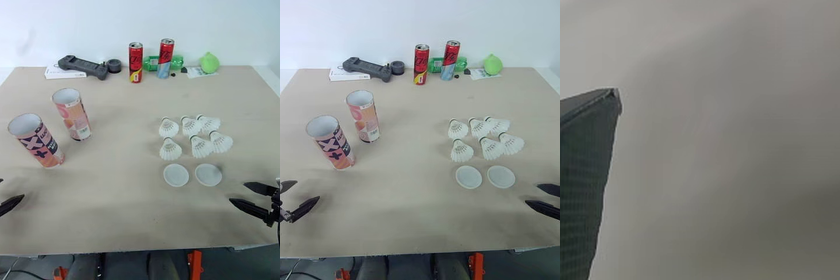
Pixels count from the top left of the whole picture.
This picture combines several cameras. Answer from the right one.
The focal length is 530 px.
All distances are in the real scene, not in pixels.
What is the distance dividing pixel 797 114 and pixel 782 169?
1.4cm

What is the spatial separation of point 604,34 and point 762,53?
0.139 ft

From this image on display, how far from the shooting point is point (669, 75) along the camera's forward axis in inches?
5.21

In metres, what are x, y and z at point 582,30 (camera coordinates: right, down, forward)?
(-0.031, -0.029, 0.143)

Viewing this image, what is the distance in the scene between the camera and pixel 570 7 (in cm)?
14.8

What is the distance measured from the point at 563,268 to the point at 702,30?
77 millimetres

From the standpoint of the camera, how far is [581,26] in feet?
0.472

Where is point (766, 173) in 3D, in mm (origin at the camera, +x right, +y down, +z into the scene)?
(15, 7, 118)

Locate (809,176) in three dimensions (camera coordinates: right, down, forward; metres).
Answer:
(0.024, 0.008, 0.116)

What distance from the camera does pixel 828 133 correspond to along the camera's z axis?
11.9 centimetres

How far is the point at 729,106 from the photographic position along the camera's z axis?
12.7cm

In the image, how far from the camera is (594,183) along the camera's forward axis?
88mm

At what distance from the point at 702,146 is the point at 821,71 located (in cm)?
3.4

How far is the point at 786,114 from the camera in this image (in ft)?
0.405

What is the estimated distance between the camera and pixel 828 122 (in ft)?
0.396

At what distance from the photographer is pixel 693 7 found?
0.140 m
